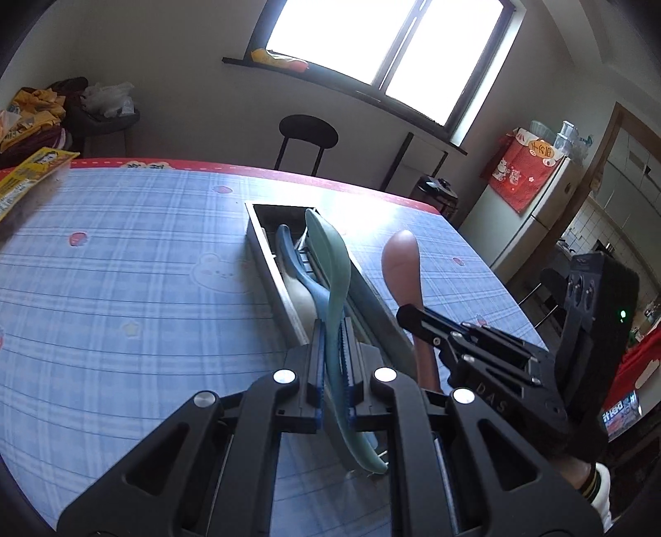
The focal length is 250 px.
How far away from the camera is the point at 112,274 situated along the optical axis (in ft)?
0.574

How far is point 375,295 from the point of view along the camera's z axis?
235 millimetres

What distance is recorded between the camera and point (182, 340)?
0.170 meters

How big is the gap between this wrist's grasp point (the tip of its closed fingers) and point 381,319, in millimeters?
110

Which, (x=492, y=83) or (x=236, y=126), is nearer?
(x=236, y=126)

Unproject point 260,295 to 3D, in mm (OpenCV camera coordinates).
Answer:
(-67, 29, 234)

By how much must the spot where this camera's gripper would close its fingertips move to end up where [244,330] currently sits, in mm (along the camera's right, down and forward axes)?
(-72, 20, 71)

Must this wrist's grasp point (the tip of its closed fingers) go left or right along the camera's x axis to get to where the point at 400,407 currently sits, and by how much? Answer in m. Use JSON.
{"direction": "right", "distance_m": 0.020}

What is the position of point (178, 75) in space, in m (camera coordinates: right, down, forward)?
(-0.614, -0.768, 0.672)

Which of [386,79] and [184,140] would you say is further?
[386,79]

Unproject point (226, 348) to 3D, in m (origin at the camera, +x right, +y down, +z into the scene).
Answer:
(-0.082, 0.066, 0.182)

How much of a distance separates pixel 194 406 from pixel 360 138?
1.362m

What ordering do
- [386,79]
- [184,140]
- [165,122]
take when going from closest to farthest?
[165,122], [184,140], [386,79]

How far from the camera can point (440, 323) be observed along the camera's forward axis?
15.7cm

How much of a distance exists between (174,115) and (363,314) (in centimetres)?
110.8

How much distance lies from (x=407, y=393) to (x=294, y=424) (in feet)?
0.116

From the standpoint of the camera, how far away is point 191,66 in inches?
26.45

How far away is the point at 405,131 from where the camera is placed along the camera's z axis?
1.248 m

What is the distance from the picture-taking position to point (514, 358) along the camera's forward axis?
0.137 m

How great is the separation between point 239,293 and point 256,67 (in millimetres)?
1024

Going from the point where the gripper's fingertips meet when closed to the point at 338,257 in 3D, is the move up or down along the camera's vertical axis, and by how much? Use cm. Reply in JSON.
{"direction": "up", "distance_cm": 3.8}

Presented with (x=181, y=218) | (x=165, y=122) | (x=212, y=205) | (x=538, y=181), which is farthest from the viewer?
(x=538, y=181)

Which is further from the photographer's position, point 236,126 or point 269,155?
point 269,155

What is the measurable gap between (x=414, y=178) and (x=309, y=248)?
4.701 ft

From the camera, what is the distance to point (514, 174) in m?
1.350

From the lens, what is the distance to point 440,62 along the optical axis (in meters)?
1.079

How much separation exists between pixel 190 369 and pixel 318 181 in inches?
16.41
